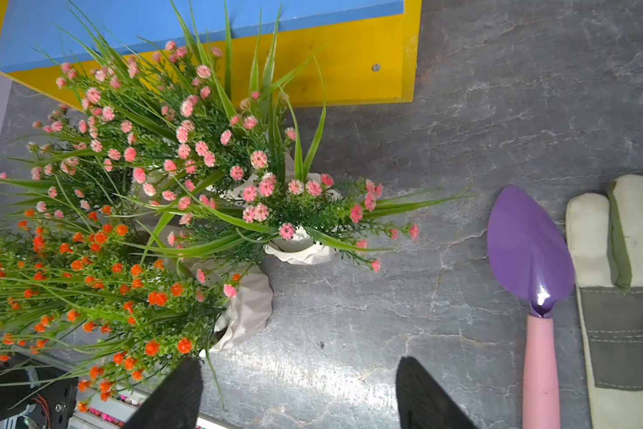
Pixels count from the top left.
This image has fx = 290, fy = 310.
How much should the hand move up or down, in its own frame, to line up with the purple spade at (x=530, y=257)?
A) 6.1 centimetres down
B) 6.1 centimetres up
A
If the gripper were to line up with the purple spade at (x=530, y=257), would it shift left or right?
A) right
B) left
A
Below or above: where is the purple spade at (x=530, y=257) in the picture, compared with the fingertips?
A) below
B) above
B
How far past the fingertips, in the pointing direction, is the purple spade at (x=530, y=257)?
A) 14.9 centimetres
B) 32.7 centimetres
A
